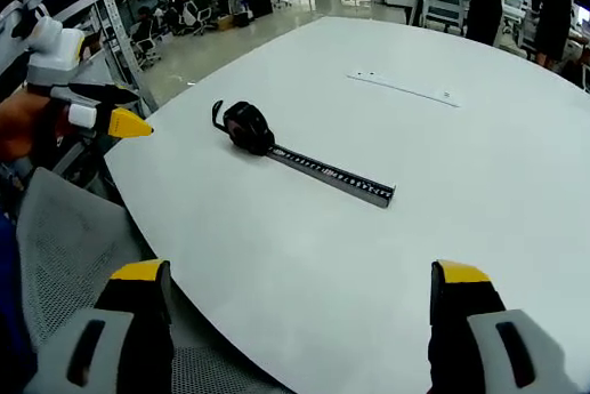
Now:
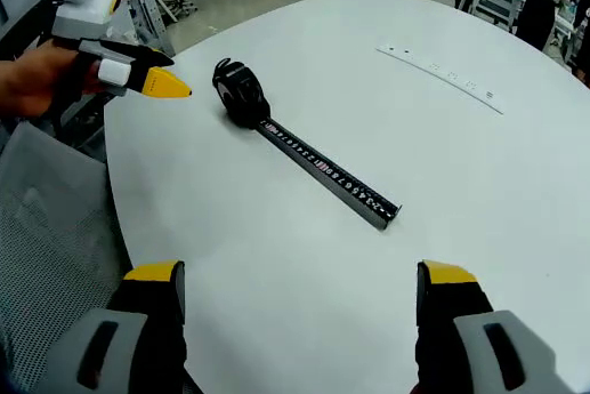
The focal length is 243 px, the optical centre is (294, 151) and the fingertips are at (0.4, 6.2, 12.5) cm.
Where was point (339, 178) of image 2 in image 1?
[344, 178]
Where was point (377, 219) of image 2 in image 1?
[380, 200]
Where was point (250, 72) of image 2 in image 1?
[255, 108]
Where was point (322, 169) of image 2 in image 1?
[329, 174]
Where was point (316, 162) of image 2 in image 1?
[323, 170]
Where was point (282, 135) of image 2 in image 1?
[289, 155]
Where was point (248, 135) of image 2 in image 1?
[259, 160]
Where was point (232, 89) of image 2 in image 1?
[244, 124]
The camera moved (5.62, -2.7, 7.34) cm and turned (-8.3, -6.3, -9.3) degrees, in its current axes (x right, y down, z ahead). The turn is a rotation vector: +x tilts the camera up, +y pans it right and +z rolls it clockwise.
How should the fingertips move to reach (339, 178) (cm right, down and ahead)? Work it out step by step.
Same point in image 1: (344, 178)
Lens distortion: small
With the camera's turn undone = (344, 178) rotated by (8.3, 6.3, 9.3) degrees = (370, 153)
Parallax in x = 370 − 339 = 31 px
Pixels from centre = 370 − 294 = 76 px
Depth = (focal length × move right − pixels from centre × move ahead) ÷ parallax = (243 × 5.62 − 76 × 7.34) ÷ 31 = (1365.66 − 557.84) ÷ 31 = 807.82 ÷ 31 = 26.1 cm
Right of the camera = (x − centre x) × depth ÷ focal length = (339 − 294) × 26.1 ÷ 243 = 4.8 cm
Down from the camera = (y − centre y) × depth ÷ focal length = (178 − 151) × 26.1 ÷ 243 = 2.9 cm
Offset = (right, down, depth) − fingertips = (4.8, 2.9, 26.1) − (0.4, 6.2, 12.5) = (4.4, -3.3, 13.6) cm
If I closed now, would that point be between the fingertips? no
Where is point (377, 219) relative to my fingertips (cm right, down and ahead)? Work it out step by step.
Same point in image 1: (380, 200)
Lens distortion: small
With the camera's turn undone = (380, 200) rotated by (8.3, 6.3, 9.3) degrees = (402, 181)
Parallax in y = 181 − 219 = -38 px
Pixels from centre = 181 − 151 = 30 px
Depth = (focal length × move down − pixels from centre × move ahead) ÷ parallax = (243 × (-2.7) − 30 × 7.34) ÷ (-38) = (-656.1 − 220.2) ÷ (-38) = -876.3 ÷ (-38) = 23.1 cm
Right of the camera ≈ 8.5 cm
Down from the camera ≈ 6.9 cm
Offset = (right, down, depth) − fingertips = (8.5, 6.9, 23.1) − (0.4, 6.2, 12.5) = (8.1, 0.7, 10.6) cm
If I closed now, would that point be between the fingertips? no
